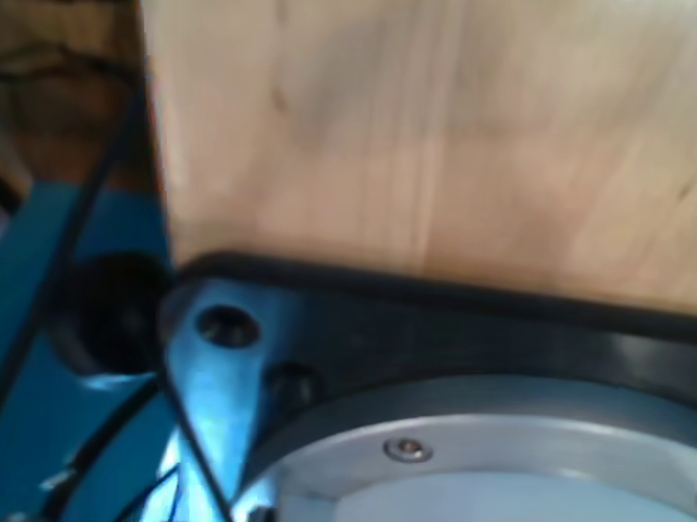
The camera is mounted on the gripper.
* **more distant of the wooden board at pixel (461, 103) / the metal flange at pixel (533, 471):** metal flange
